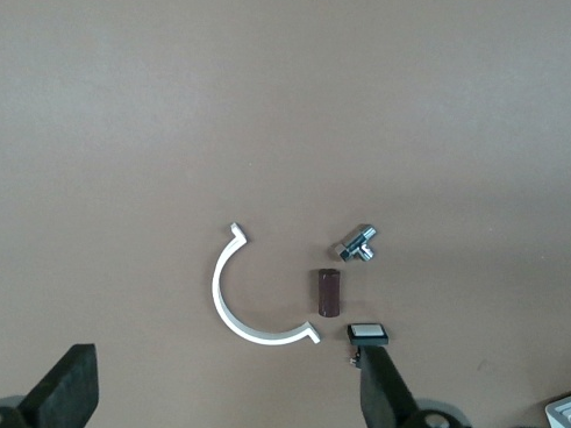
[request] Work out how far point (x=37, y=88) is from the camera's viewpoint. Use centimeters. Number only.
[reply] 57.1
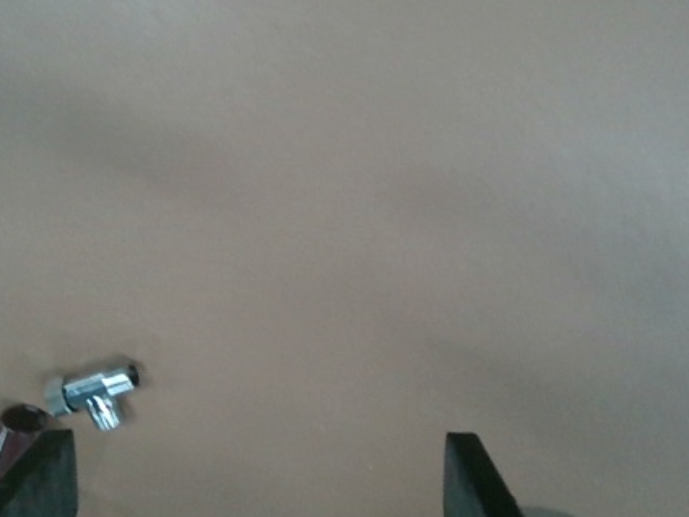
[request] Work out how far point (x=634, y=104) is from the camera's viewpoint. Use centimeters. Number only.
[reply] 36.1
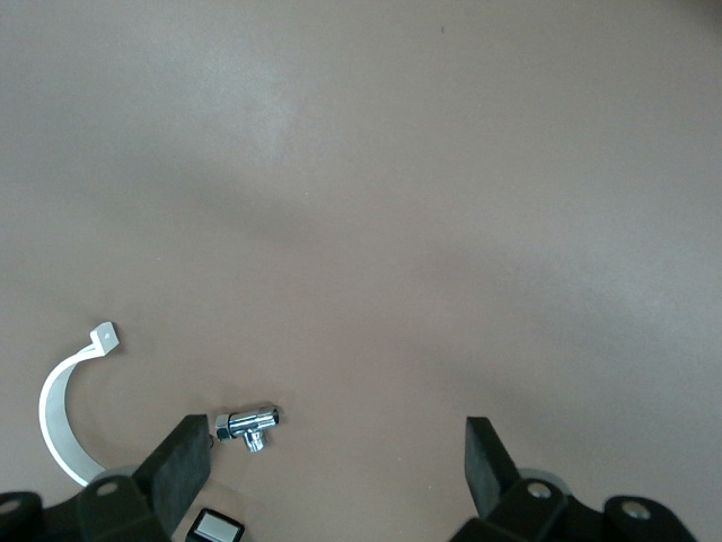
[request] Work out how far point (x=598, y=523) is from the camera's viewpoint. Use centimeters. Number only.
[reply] 10.0
